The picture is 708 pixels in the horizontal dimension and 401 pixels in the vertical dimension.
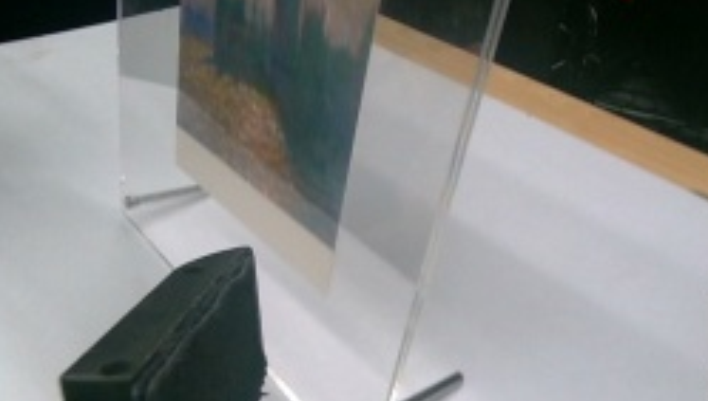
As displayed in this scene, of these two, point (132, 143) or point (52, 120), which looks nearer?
point (132, 143)

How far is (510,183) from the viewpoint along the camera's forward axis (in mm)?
438

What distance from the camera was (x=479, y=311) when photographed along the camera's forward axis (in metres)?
0.335

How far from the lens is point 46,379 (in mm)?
304

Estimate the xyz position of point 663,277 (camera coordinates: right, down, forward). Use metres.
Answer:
(0.191, 0.047, 0.356)

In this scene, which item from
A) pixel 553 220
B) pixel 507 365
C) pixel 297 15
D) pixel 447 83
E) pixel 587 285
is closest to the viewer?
pixel 447 83

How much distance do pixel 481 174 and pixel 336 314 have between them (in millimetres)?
234

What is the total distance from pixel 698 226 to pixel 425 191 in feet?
0.961

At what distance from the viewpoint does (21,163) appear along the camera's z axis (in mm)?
456

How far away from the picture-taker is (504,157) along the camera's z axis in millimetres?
466

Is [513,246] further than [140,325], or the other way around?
[513,246]

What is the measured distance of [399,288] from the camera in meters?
0.213

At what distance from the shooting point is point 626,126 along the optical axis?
0.550 meters

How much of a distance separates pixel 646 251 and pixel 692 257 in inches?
1.16

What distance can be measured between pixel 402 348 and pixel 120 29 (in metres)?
0.244

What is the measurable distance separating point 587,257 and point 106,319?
27.7 cm

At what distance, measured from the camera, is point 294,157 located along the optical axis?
25.3 cm

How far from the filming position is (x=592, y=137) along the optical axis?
1.739ft

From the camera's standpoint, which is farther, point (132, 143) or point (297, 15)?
point (132, 143)

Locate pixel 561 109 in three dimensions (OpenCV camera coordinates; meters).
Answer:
(0.198, -0.086, 0.572)

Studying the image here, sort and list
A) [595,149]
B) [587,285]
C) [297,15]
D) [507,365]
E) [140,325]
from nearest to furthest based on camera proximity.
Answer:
[140,325] < [297,15] < [507,365] < [587,285] < [595,149]

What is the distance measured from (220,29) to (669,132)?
185.1 centimetres

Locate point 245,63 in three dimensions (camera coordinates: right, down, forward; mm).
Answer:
(-43, -56, 269)
